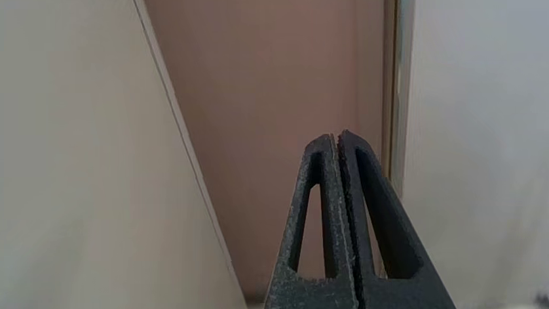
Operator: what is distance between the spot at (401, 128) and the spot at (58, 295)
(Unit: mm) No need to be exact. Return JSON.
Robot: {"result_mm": 537}
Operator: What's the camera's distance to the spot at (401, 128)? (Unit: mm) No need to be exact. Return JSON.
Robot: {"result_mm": 679}
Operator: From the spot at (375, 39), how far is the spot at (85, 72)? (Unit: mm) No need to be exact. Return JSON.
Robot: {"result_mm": 431}
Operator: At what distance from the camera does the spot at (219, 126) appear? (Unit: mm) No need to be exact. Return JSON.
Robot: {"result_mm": 748}
